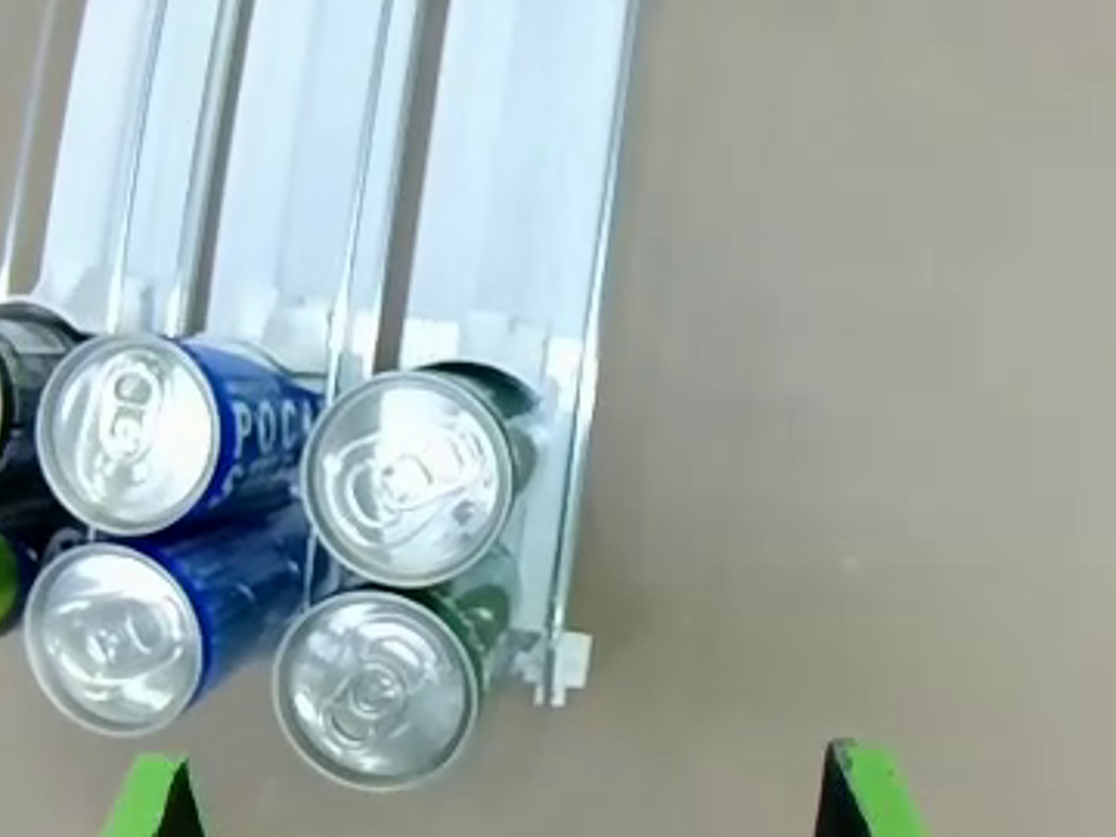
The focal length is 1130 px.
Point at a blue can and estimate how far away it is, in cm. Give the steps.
Position in the image: (141, 624)
Edge pixels: (156, 537), (188, 708)
Size in pixels = √((188 - 156)² + (708 - 537)²) = 174 px
Real size ≈ 4.5 cm
Depth = focal length · real size / size in pixels = 1130 · 4.5 / 174 = 29.2 cm
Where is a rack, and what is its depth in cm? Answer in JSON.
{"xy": [243, 190], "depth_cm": 40.5}
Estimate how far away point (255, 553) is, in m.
0.34
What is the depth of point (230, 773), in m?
0.42
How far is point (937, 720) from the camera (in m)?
0.40
